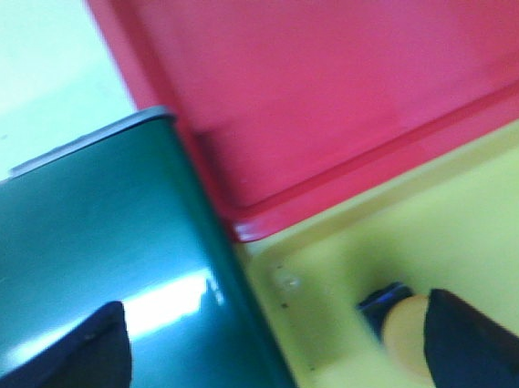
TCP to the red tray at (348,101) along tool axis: 18.4 cm.
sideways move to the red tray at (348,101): 4.6 cm right.
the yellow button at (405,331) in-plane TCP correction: 6.3 cm right, 6.3 cm down.
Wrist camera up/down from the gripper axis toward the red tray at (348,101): Up.
